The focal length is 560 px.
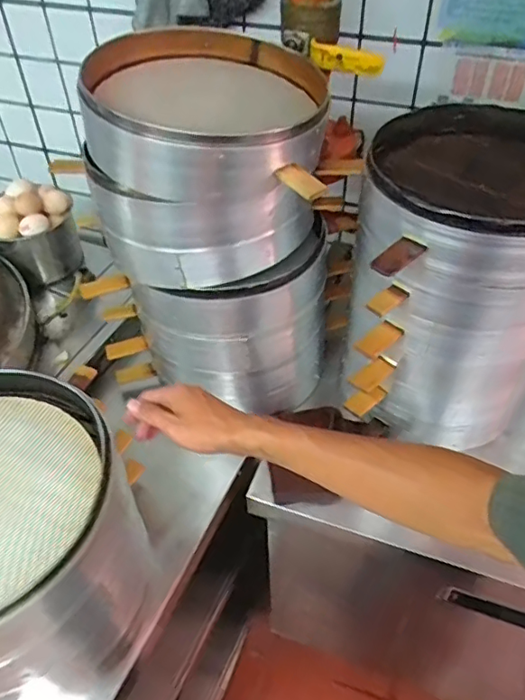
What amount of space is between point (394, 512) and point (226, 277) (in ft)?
1.26

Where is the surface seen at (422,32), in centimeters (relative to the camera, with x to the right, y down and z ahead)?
(23.5, -46.7, 82.2)

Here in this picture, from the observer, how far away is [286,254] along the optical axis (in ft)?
2.50

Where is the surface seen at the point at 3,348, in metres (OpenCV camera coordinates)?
(-0.384, -0.002, 0.830)

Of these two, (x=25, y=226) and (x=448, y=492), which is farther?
(x=25, y=226)

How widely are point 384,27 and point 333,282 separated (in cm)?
41.5

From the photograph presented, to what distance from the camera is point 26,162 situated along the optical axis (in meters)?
1.27

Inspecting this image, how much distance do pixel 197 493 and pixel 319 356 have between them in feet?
1.12

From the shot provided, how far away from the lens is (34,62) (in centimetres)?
109.4

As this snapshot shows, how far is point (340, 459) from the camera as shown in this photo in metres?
0.48

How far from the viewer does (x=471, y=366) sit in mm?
698

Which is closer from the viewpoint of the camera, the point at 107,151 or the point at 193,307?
the point at 107,151

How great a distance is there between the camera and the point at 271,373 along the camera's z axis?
845 mm

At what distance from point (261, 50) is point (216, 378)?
1.463 feet

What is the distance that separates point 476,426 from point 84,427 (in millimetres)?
528

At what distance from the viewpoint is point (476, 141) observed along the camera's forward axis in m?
0.76

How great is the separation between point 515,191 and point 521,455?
1.253 ft

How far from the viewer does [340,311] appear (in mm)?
945

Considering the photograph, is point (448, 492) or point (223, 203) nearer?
point (448, 492)

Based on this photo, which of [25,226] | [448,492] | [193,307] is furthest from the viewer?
[25,226]

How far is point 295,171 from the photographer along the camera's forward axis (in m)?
0.59

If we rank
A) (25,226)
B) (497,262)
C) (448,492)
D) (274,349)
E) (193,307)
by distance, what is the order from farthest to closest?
(25,226) > (274,349) > (193,307) > (497,262) > (448,492)

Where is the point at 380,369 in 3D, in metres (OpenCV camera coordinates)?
(0.160, 0.026, 0.761)
